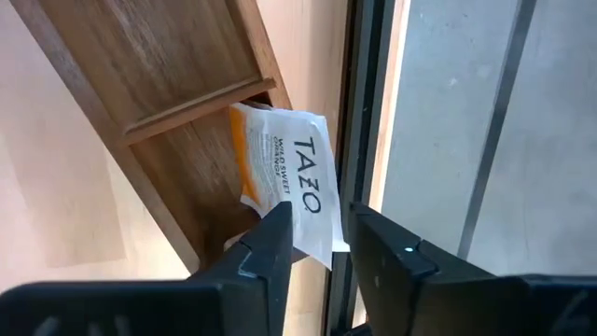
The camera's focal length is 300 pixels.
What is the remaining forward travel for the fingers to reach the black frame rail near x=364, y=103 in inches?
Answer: 3.6 in.
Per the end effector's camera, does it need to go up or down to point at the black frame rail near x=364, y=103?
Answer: Up.
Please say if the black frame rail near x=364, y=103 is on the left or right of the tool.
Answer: Right.
